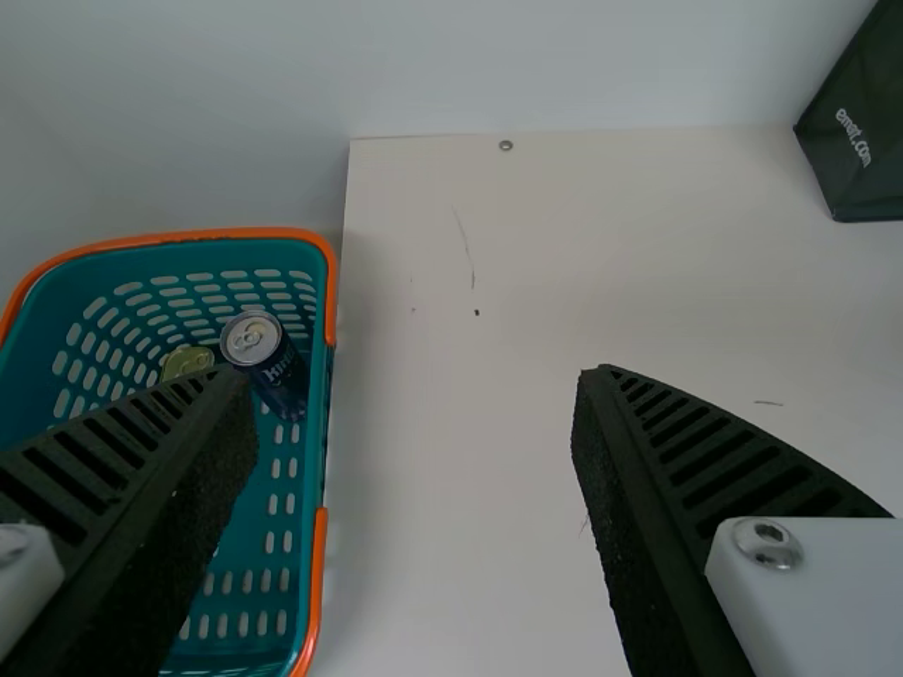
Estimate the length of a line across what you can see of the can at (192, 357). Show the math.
Physical size ≈ 5.3 cm
Edge pixels: (163, 367), (211, 352)
Size in the image = √((211 - 163)² + (367 - 352)²) = 50 px
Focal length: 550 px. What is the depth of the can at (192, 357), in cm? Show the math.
Distance = focal length × physical size / size in the image = 550 × 5.3 / 50 = 58.3 cm
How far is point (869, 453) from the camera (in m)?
0.434
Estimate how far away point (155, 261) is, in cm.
51.0
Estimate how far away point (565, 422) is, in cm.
45.3
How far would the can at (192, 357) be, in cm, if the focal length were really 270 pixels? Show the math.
Distance = focal length × physical size / size in the image = 270 × 5.3 / 50 = 28.6 cm
